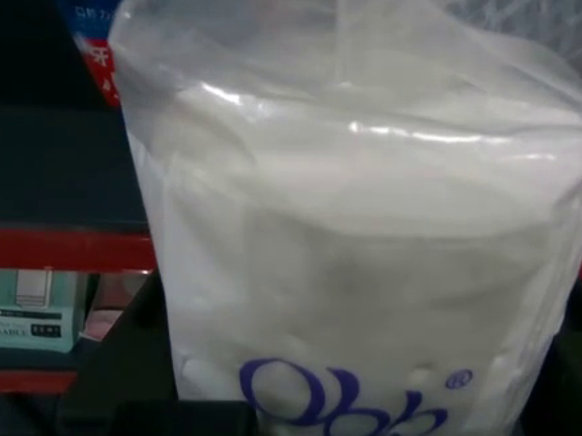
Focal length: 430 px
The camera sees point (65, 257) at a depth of 0.38 meters.
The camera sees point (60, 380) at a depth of 0.71 meters.
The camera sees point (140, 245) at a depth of 0.37 meters.
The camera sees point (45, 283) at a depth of 0.71 meters.
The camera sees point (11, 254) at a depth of 0.38 meters.
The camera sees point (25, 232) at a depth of 0.37 meters.
